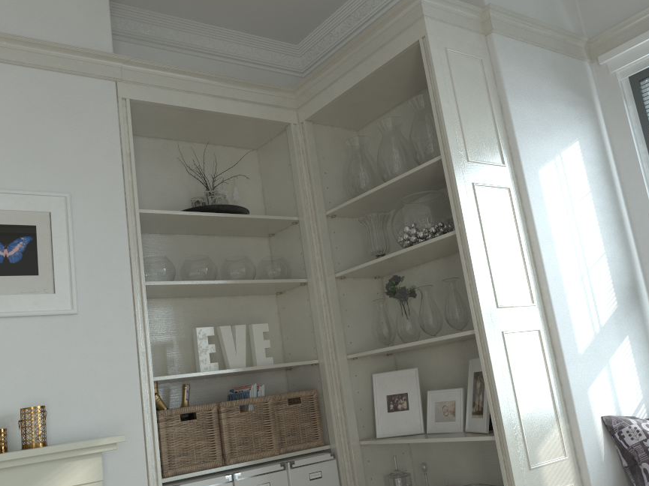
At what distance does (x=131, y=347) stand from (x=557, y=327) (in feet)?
5.71

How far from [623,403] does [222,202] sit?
2.02 m

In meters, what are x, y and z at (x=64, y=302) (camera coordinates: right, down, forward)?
(-1.01, 0.23, 2.57)

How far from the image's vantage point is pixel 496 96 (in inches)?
117

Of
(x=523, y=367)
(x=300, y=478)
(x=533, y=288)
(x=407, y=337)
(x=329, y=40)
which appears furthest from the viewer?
(x=329, y=40)

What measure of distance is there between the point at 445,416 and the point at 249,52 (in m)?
2.36

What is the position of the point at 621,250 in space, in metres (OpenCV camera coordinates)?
(1.41, 0.03, 3.20)

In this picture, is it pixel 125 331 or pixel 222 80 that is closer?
pixel 125 331

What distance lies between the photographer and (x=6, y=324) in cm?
243

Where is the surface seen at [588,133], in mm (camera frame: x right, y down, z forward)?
(1298, -541, 3305)

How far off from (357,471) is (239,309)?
3.30 feet

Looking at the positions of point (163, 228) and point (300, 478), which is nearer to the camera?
point (300, 478)

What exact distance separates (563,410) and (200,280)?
1.66m

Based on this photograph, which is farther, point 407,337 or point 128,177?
point 407,337

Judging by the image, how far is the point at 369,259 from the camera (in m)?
3.55

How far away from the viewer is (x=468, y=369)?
3079mm

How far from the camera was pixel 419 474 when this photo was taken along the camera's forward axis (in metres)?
3.31

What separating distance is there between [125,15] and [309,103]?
3.56ft

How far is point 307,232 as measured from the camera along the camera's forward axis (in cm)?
338

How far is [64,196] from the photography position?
267 centimetres

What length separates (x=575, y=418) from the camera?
105 inches

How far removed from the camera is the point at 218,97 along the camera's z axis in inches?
129

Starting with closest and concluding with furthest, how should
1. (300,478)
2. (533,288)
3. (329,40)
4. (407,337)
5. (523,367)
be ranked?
(523,367)
(533,288)
(300,478)
(407,337)
(329,40)
